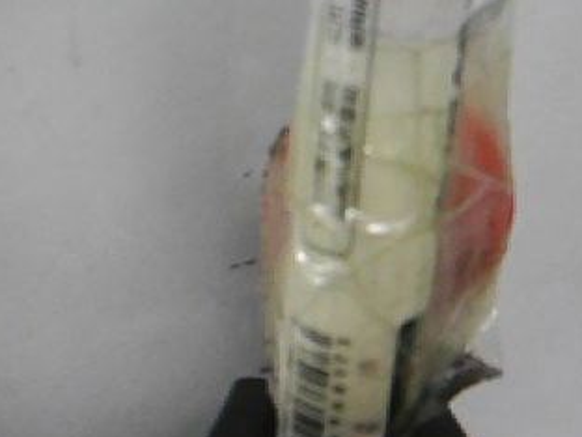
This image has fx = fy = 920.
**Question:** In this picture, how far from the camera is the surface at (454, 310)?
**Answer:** 10.0cm

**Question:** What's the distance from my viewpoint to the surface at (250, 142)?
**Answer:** 14.3cm

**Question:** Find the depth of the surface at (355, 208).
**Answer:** 8.6cm

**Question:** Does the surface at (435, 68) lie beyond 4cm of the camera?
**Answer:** Yes

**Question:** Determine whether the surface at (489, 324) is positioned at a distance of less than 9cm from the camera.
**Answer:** No

